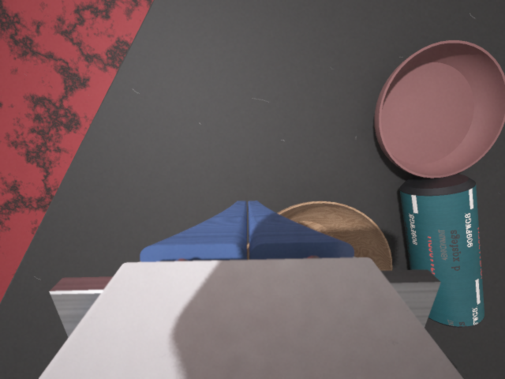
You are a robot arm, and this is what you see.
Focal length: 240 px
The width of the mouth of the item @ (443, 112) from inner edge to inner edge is 4.2 inches.
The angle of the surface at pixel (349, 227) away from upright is 39 deg.
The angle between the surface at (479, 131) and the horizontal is 60 deg.
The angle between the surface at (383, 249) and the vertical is 17 deg.
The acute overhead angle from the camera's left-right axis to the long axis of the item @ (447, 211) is 75 deg.
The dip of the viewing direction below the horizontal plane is 78 deg.
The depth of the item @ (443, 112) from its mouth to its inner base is 0.8 inches.
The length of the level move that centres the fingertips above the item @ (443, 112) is 6.9 inches.
